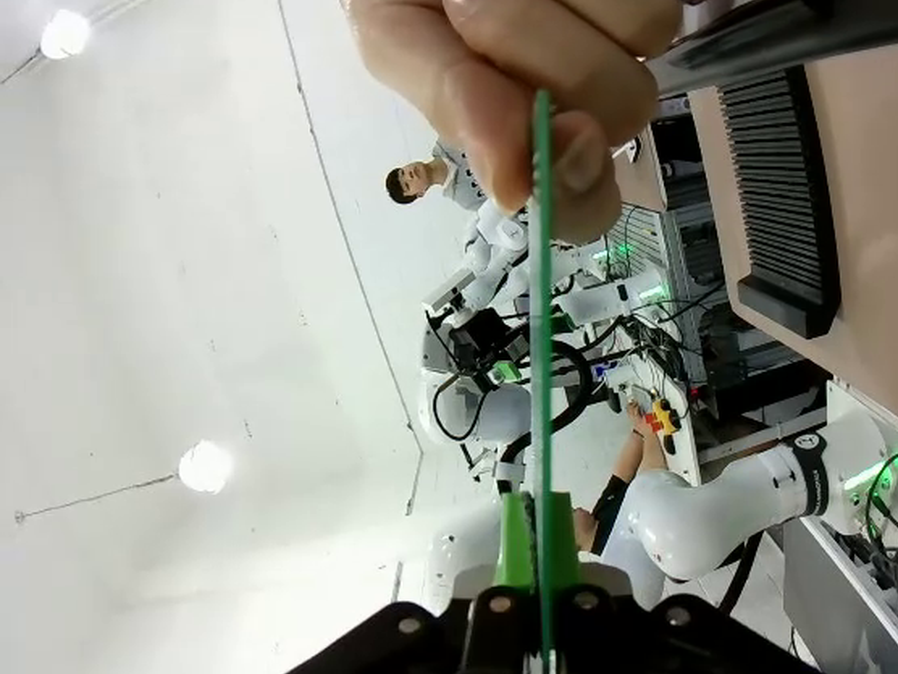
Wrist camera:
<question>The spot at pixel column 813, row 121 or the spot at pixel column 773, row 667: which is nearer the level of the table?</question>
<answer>The spot at pixel column 813, row 121.</answer>
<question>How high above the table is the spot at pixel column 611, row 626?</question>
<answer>345 millimeters.</answer>
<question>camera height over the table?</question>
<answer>348 millimeters.</answer>
